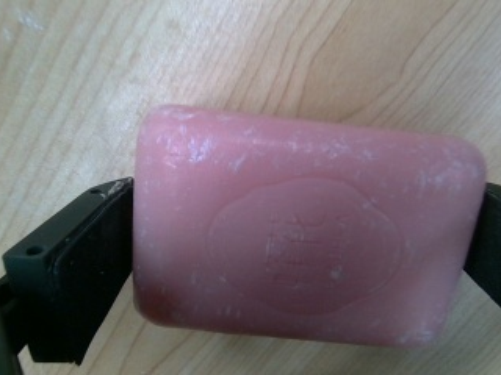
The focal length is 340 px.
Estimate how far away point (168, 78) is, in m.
0.095
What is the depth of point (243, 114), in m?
0.068
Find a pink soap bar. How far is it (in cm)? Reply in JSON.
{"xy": [304, 217], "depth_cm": 6.6}
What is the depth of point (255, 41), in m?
0.092
